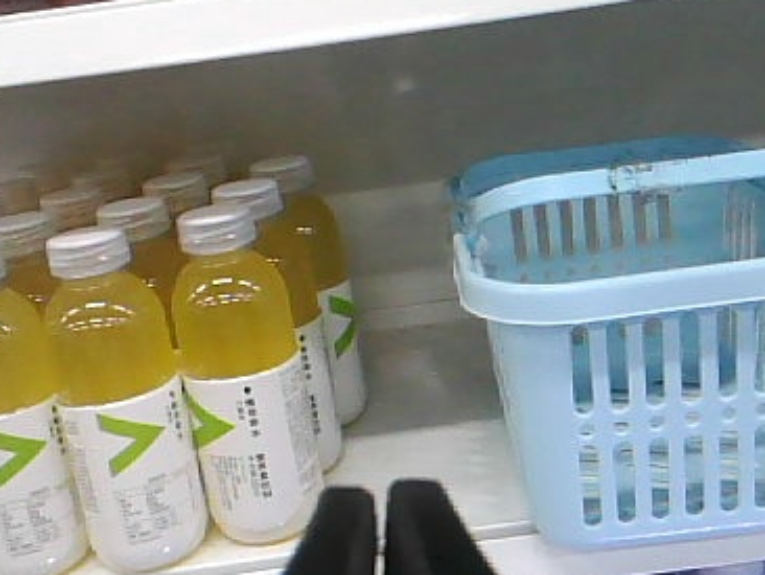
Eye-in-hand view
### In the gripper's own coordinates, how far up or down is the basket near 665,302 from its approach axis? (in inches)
Down by 3.8in

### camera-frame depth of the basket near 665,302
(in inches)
Approximately 17.7in

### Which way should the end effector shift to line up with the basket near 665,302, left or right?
Right

